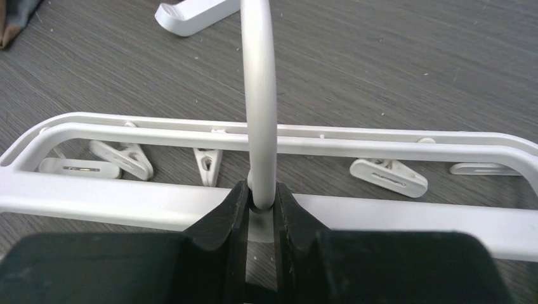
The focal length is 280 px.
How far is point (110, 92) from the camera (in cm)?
26.9
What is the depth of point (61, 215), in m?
0.165
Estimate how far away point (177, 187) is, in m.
0.163
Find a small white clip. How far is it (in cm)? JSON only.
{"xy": [384, 172], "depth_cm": 18.5}
